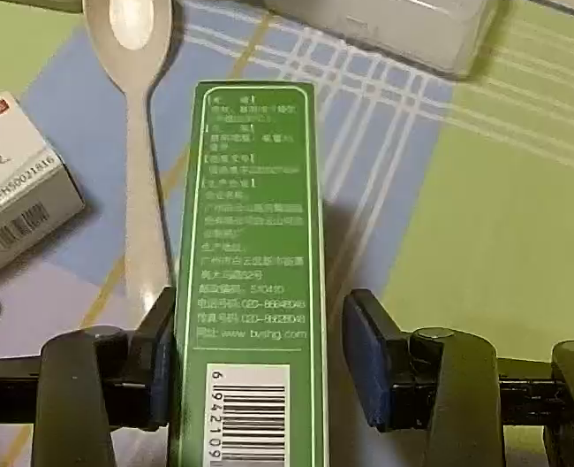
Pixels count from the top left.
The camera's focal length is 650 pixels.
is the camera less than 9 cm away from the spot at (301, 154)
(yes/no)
no
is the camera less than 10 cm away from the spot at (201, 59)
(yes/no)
no
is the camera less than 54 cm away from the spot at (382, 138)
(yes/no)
yes
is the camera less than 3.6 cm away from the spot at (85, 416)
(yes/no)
no
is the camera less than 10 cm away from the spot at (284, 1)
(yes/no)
no
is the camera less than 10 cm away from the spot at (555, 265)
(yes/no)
no
